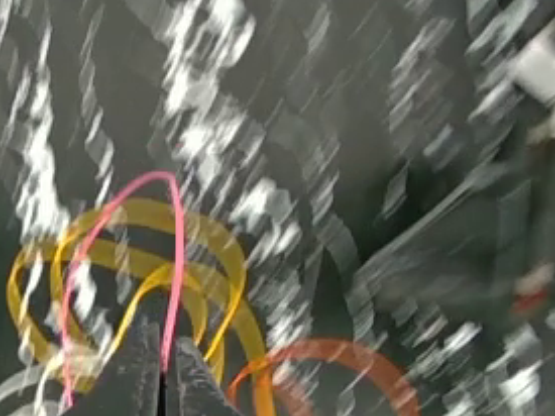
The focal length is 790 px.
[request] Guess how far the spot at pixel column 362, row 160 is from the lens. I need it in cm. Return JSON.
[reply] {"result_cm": 52.3}
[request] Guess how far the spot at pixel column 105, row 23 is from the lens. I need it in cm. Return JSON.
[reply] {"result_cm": 49.7}
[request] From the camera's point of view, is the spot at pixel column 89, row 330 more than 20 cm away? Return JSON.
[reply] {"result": true}
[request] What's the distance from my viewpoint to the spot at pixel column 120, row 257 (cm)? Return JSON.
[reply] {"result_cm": 45.1}
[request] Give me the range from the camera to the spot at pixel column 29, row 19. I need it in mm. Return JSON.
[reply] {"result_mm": 482}
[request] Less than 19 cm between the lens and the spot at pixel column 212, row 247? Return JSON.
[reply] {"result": false}
